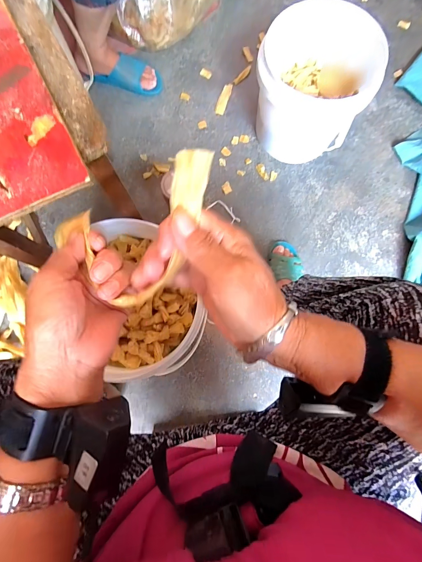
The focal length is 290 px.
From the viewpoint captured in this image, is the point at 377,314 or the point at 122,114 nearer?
the point at 377,314

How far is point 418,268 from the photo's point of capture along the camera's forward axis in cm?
69.7

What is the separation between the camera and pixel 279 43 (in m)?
0.61

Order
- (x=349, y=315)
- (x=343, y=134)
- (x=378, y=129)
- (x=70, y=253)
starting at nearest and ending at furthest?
(x=70, y=253) → (x=349, y=315) → (x=343, y=134) → (x=378, y=129)

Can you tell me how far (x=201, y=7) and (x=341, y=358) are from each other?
936mm

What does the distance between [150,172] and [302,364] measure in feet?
2.28

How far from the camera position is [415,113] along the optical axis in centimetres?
79.8

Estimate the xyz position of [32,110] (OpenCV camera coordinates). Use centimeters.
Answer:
(-18.9, -18.1, 30.5)

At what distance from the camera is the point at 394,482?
0.29m

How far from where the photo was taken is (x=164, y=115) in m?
0.80

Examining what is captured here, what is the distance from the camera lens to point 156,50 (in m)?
0.80

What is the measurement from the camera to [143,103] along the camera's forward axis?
805 millimetres

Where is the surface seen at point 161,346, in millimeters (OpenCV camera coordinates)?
(-87, 116, 507)

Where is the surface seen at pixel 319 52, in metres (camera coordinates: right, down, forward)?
(0.254, -0.534, 0.681)

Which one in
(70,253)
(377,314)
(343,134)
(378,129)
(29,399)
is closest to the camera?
(29,399)

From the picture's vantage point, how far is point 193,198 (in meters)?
0.20

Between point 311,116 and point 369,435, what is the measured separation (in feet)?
2.11

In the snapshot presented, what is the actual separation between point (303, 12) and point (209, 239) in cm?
68.8

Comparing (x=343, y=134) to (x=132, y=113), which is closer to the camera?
(x=343, y=134)

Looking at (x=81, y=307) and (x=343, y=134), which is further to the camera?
(x=343, y=134)

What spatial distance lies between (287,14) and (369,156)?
387 mm

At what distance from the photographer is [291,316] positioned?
0.661 ft

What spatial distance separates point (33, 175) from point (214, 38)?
0.83m
